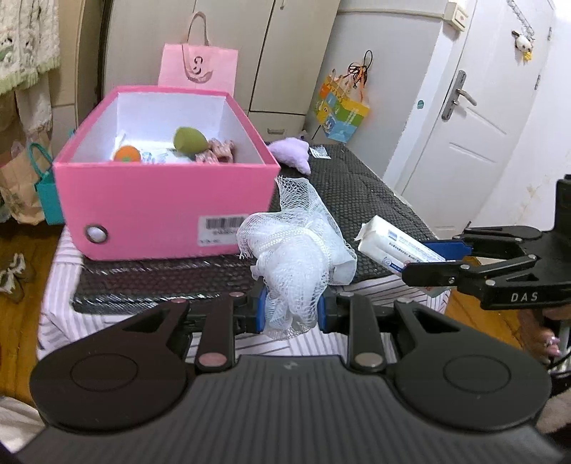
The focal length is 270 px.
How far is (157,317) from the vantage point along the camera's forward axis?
8.5cm

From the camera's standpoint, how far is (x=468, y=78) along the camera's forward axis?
769 mm

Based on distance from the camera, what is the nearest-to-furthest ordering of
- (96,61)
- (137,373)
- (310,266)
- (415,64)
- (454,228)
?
1. (137,373)
2. (310,266)
3. (415,64)
4. (96,61)
5. (454,228)

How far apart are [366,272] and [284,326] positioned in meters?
0.213

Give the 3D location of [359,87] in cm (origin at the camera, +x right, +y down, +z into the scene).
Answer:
(29.8, -55.8, 99.0)

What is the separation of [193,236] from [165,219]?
0.035m

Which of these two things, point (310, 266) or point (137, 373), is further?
point (310, 266)

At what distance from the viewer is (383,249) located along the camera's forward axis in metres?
0.200

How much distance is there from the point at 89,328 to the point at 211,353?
0.644 ft

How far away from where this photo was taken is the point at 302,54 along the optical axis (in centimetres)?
114.6

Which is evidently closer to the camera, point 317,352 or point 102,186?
point 102,186

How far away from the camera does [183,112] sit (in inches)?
16.45

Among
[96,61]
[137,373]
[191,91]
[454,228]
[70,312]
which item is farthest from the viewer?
[454,228]

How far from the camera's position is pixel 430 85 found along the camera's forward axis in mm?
764

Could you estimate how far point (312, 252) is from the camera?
13.6 centimetres

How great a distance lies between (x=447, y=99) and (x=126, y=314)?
3.672ft

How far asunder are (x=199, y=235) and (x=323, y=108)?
102.6 cm

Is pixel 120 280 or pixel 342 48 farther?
pixel 342 48

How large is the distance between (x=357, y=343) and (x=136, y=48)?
1202 millimetres

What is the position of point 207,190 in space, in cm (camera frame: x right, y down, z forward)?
(-6.9, -2.6, 21.9)

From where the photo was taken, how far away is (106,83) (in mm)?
806

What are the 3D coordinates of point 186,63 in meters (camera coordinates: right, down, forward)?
(-0.402, -0.619, 0.862)

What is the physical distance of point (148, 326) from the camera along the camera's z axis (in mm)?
78
